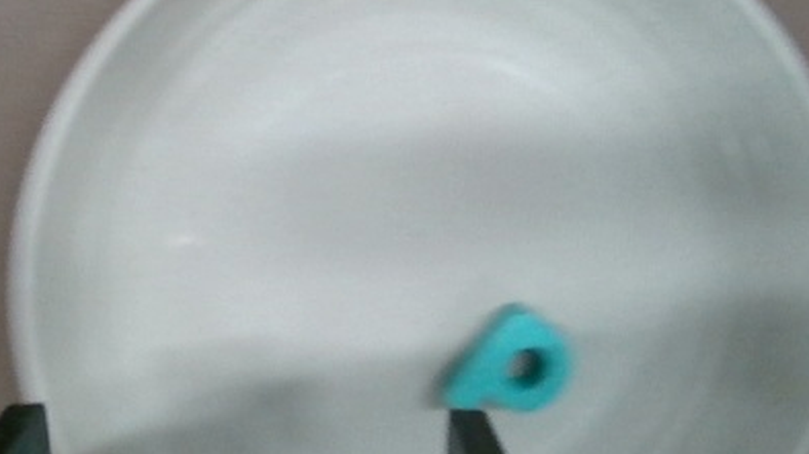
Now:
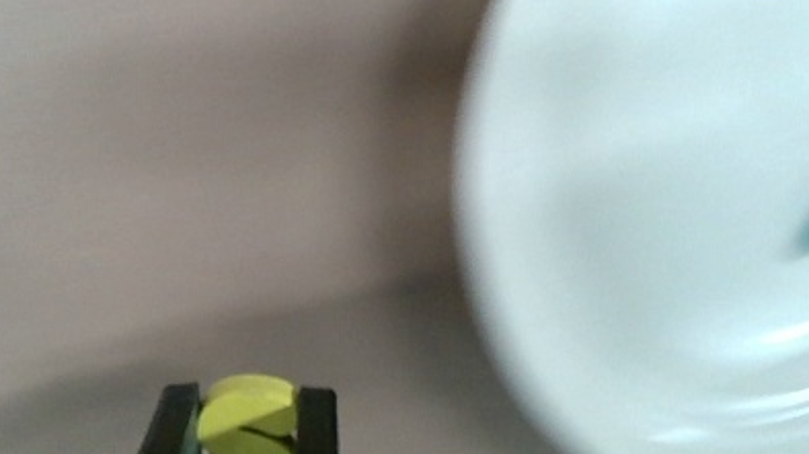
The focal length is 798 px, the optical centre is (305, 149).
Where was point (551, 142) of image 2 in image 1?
[153, 252]
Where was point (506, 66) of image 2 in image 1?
[81, 175]
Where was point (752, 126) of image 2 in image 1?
[377, 265]
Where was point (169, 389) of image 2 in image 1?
on the gripper
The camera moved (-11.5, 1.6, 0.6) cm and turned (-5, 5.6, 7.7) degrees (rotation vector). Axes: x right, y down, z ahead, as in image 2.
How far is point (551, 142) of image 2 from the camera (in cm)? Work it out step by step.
Same point in image 1: (153, 252)
Lens distortion: small
Corrected for the turn = (153, 252) rotated by (5, -5.6, -7.7) degrees = (83, 208)
Parallax in x = 83 - 551 = -468 px
Pixels from centre = 83 - 305 = -222 px
Depth = (focal length * move right - pixels from centre * move ahead) / parallax = (798 * (-11.5) - (-222) * 0.6) / (-468) = (-9177 - (-133.2)) / (-468) = -9043.8 / (-468) = 19.3 cm
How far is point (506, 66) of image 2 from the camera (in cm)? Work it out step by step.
Same point in image 1: (81, 175)
Lens distortion: small
Corrected for the turn = (81, 175) rotated by (5, -5.6, -7.7) degrees = (-4, 141)
Parallax in x = -4 - 506 = -510 px
Pixels from centre = -4 - 305 = -309 px
Depth = (focal length * move right - pixels from centre * move ahead) / parallax = (798 * (-11.5) - (-309) * 0.6) / (-510) = (-9177 - (-185.4)) / (-510) = -8991.6 / (-510) = 17.6 cm
